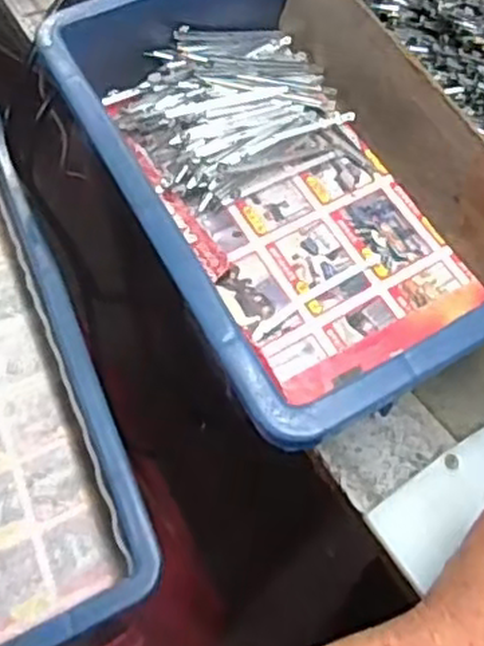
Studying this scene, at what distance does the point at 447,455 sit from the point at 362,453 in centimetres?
4.2

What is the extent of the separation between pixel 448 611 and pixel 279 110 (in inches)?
11.53

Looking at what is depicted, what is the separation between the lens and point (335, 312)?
0.44 m

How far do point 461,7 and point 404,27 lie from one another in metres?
0.05

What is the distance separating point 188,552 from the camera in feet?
2.88

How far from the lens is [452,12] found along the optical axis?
1.429ft

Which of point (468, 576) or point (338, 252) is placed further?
point (338, 252)

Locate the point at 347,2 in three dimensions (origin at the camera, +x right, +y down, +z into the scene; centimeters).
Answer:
(6.5, -19.7, 45.4)

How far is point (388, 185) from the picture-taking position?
479mm

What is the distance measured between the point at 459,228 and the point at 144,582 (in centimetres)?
26.5

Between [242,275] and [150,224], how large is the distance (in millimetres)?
81

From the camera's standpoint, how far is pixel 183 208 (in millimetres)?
467

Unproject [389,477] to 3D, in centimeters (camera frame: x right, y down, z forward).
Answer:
(7.4, 7.4, 41.0)

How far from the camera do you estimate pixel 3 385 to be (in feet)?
1.97

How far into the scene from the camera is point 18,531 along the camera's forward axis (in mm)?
556

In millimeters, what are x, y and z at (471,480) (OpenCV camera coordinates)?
(112, 74, 400)

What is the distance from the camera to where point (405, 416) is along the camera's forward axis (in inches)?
16.70

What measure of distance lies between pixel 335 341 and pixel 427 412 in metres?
0.06

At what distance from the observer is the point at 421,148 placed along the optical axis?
45.1cm
